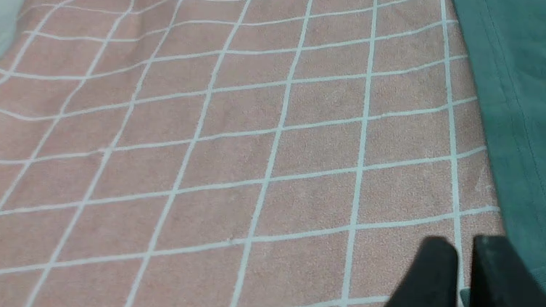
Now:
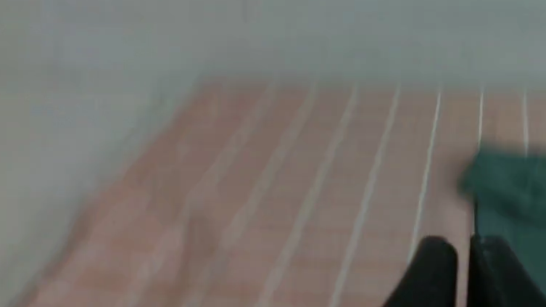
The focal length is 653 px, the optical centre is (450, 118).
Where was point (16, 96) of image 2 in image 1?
out of view
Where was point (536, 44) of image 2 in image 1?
out of view
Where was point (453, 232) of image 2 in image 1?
out of view
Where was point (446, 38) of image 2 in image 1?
out of view
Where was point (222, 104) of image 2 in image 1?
out of view
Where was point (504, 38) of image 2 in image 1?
out of view
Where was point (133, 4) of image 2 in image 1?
out of view
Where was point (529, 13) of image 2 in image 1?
out of view
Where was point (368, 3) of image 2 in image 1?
out of view
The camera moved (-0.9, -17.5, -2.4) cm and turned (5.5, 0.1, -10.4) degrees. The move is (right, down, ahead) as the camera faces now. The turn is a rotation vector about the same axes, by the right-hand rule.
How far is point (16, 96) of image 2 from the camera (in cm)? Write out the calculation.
Same point in image 1: out of view, so can't triangulate
Depth ≈ 68.8 cm
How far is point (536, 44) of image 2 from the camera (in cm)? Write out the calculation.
Same point in image 1: out of view, so can't triangulate
Depth ≈ 69.4 cm
